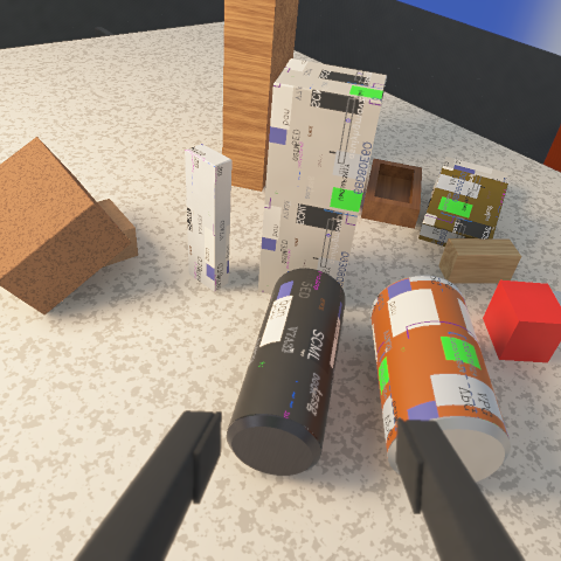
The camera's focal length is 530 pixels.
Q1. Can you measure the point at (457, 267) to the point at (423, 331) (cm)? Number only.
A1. 15

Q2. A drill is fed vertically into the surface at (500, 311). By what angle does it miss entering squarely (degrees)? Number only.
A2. 90

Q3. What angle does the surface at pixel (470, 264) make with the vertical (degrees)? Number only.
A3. 0

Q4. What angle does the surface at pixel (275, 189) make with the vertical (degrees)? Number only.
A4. 0

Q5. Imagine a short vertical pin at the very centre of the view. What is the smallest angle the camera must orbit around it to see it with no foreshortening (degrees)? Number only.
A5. 40

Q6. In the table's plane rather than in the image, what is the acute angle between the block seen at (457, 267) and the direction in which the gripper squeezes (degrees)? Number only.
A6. 9

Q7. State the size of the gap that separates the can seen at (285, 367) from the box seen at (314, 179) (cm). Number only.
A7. 2

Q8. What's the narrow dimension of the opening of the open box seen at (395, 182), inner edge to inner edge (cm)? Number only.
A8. 4

